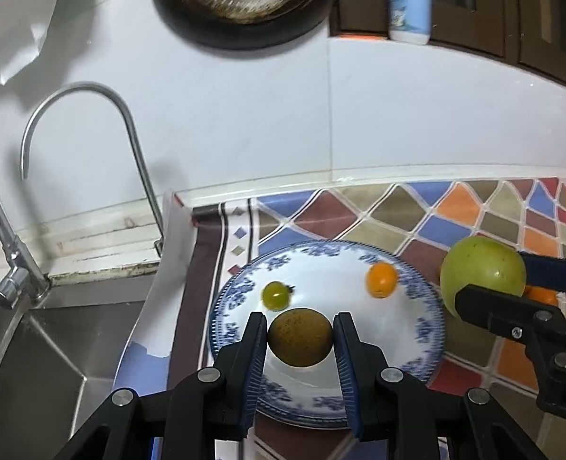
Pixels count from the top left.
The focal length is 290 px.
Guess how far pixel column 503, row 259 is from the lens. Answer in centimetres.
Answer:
11.2 centimetres
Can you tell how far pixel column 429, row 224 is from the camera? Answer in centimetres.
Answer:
38.4 centimetres
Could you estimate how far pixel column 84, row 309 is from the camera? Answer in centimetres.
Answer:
32.8 centimetres
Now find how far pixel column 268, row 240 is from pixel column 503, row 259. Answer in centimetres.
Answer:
30.0 centimetres
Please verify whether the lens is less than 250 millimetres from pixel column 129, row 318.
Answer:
nope
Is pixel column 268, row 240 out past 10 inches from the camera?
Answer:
yep
